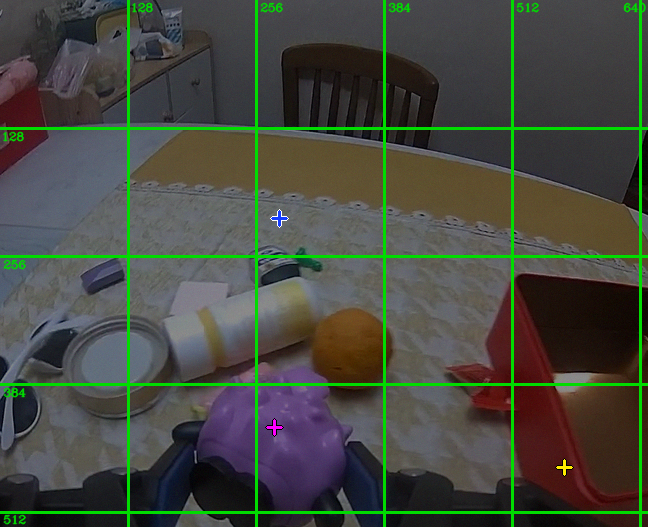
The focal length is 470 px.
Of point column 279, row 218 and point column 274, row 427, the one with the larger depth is point column 279, row 218.
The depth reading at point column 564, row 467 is twenty-two centimetres.
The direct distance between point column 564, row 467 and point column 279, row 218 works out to thirty-six centimetres.
